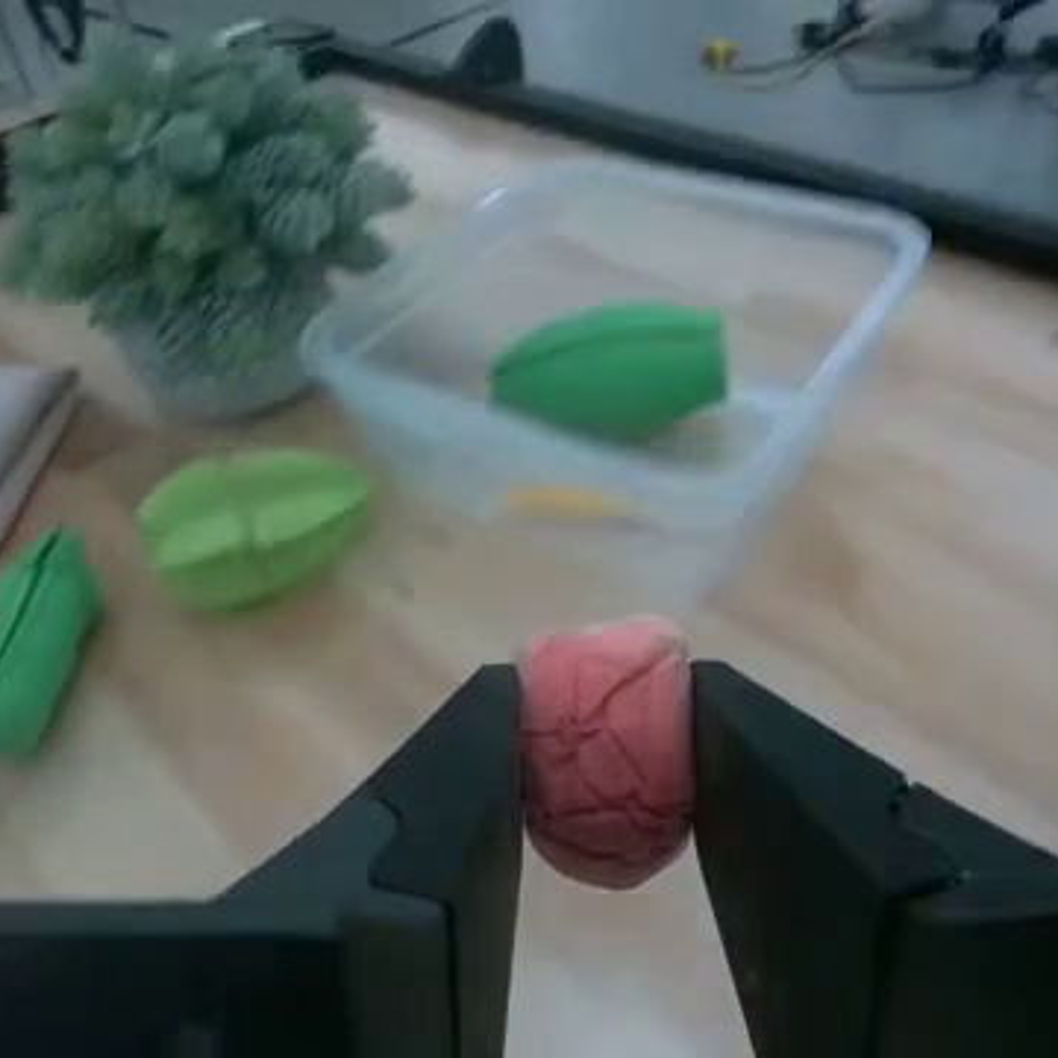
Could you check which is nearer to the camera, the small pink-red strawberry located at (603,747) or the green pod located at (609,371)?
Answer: small pink-red strawberry
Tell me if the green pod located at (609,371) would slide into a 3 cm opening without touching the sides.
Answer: No
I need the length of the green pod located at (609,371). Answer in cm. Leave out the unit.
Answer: 8.7
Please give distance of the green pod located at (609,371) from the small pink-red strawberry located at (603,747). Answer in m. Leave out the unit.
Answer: 0.262
